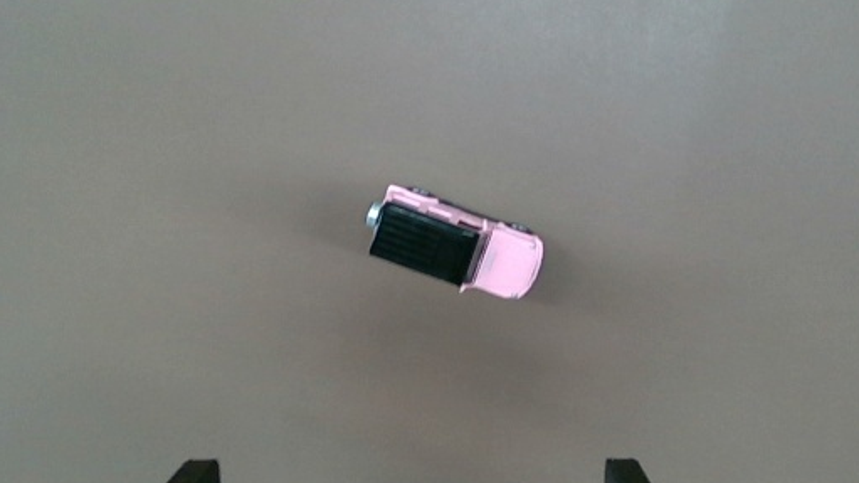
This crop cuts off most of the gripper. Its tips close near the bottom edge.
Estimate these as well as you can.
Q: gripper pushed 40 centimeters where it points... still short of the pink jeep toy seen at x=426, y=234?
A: no
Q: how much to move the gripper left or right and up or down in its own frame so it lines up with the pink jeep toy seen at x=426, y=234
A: 1.1 centimeters to the left and 3.0 centimeters up
